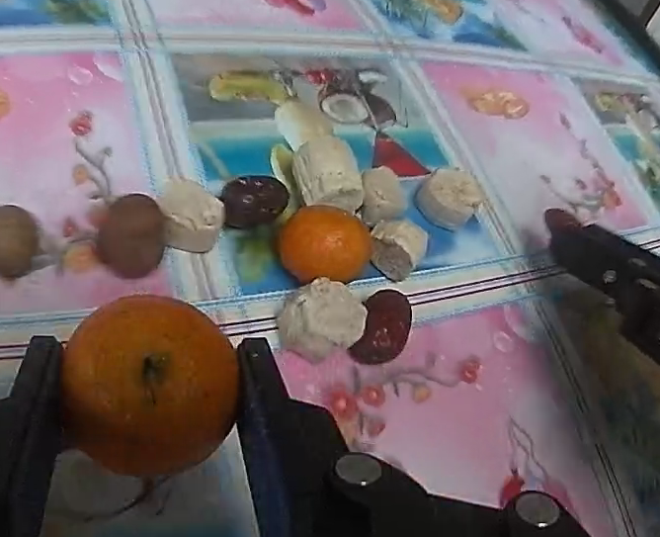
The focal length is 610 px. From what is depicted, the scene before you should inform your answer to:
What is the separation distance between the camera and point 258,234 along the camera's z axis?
8.69 inches

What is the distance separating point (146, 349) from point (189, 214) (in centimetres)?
9.6

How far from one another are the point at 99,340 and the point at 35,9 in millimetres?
213

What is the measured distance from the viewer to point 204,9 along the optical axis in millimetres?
287

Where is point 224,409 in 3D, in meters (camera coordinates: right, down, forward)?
(-0.019, 0.027, 0.113)

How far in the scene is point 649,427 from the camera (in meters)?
0.25

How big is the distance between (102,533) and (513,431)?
147 mm

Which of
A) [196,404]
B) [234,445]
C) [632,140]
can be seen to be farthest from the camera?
[632,140]

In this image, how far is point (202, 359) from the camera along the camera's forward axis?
0.11 m

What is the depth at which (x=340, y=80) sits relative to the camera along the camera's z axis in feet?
0.95

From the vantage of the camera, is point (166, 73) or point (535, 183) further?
point (535, 183)

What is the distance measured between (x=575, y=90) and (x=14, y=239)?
370 millimetres

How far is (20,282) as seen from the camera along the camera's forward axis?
174mm

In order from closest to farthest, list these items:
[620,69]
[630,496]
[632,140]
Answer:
1. [630,496]
2. [632,140]
3. [620,69]

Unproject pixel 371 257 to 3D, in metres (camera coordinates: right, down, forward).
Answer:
(0.015, -0.004, 0.229)

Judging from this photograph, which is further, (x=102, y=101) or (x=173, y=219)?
(x=102, y=101)

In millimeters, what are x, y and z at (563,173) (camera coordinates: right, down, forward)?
(134, -48, 324)

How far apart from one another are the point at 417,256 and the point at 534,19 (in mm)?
315

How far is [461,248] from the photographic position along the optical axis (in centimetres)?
25.8

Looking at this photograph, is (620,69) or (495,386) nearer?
(495,386)

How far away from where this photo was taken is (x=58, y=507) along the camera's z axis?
0.14 m

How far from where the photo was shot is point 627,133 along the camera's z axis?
1.285 ft

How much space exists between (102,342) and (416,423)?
0.414 feet
